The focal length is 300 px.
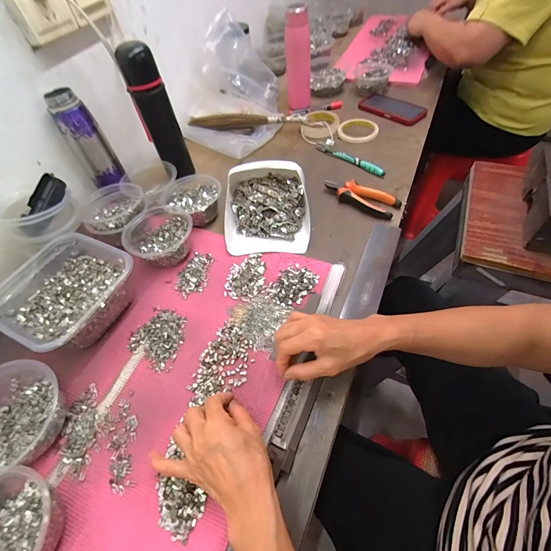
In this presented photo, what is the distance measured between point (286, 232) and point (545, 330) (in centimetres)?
38.3

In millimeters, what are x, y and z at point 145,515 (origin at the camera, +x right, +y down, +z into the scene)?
(-142, 261, 329)

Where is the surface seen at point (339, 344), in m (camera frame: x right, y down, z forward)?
(0.072, 0.078, 0.341)

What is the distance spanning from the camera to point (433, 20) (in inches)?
36.06

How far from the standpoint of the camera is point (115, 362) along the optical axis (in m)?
0.440

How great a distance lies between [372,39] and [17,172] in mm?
1154

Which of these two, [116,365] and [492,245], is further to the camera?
[492,245]

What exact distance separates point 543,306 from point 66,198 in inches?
28.34

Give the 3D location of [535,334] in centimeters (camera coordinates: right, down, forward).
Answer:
(29.9, 6.8, 34.6)

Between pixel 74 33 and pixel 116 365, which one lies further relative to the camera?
pixel 74 33

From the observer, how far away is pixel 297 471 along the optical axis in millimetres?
351

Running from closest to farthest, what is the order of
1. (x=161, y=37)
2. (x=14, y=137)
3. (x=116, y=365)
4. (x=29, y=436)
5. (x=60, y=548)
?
1. (x=60, y=548)
2. (x=29, y=436)
3. (x=116, y=365)
4. (x=14, y=137)
5. (x=161, y=37)

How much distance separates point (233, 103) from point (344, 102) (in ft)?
1.005

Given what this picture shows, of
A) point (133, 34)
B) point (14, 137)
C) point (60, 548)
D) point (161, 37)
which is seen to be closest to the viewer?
point (60, 548)

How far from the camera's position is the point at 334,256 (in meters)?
0.531

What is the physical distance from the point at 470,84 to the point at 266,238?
0.949 m

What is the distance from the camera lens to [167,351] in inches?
17.19

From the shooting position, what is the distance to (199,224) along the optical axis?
589 mm

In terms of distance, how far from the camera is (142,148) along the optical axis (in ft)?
2.449

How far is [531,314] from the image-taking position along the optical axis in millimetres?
362

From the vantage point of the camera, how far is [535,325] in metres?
0.346

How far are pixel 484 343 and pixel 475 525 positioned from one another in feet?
0.680

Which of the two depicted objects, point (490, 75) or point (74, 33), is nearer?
point (74, 33)
